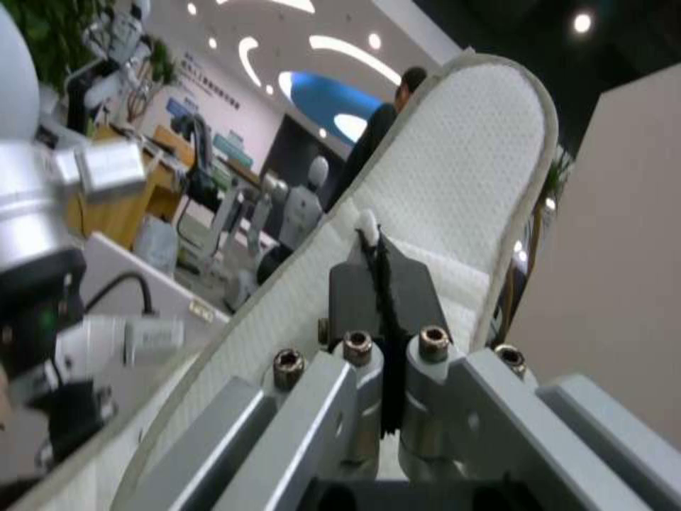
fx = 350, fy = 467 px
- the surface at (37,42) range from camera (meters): 2.63
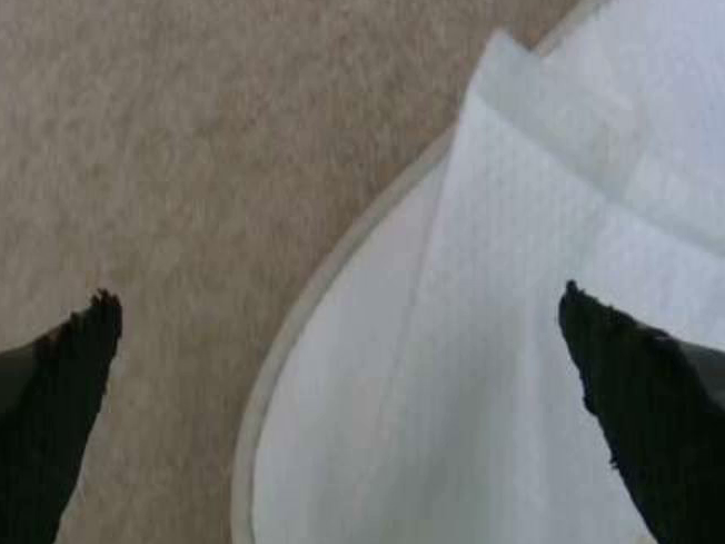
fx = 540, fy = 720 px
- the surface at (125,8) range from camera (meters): 0.23
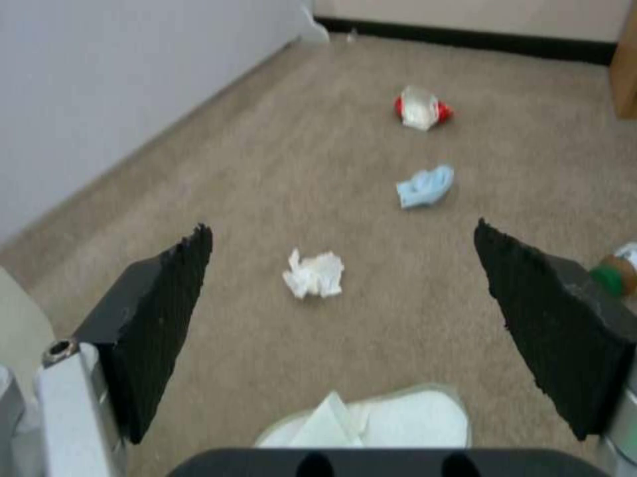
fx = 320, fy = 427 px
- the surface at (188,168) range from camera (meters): 0.85
